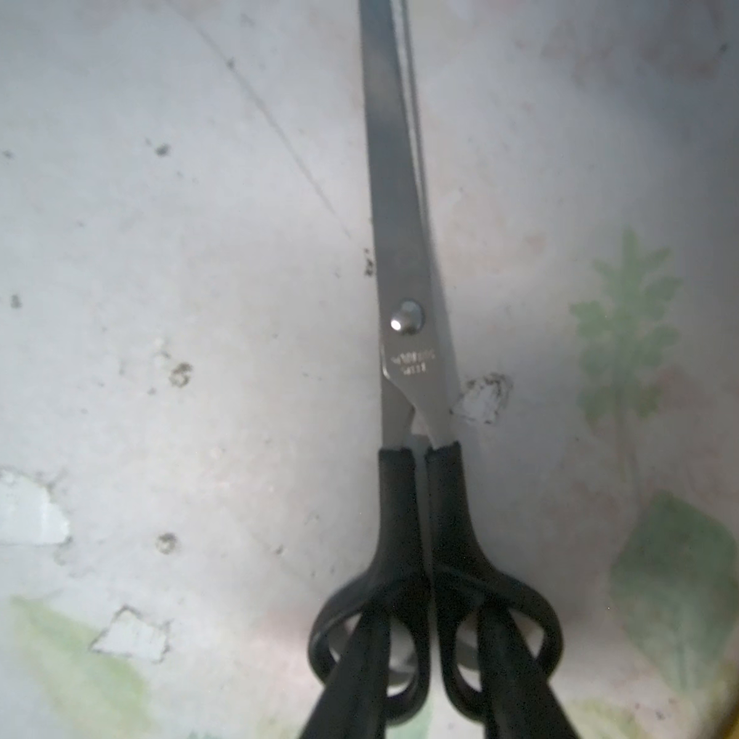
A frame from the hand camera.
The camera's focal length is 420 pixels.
[request] How far left/right must the TCP travel to sit in line with the long scissors?
[reply] Maybe 0.011 m right.
[request] in gripper frame, up/down to the long scissors?
[reply] The long scissors is 0.012 m up.
